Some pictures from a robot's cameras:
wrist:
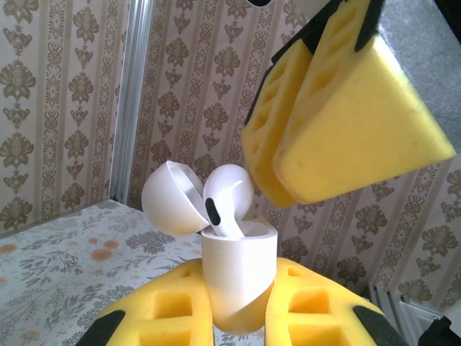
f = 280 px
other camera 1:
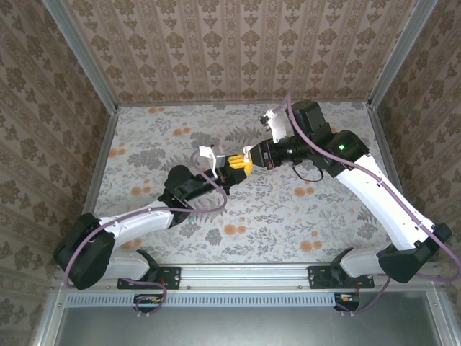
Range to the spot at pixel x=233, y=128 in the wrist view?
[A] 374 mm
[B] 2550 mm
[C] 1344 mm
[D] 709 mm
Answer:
[D]
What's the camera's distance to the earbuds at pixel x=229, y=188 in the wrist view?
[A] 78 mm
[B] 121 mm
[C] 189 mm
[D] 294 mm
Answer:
[A]
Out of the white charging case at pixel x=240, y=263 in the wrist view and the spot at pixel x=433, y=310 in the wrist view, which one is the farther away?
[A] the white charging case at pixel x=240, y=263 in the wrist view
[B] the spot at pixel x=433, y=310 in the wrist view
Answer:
[B]
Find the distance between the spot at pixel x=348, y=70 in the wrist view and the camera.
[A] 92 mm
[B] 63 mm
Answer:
[B]
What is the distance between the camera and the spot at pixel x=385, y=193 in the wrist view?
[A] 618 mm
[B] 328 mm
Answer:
[A]
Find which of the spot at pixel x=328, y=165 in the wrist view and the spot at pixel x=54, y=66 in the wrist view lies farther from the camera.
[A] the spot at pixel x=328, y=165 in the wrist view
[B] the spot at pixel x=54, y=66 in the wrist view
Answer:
[B]
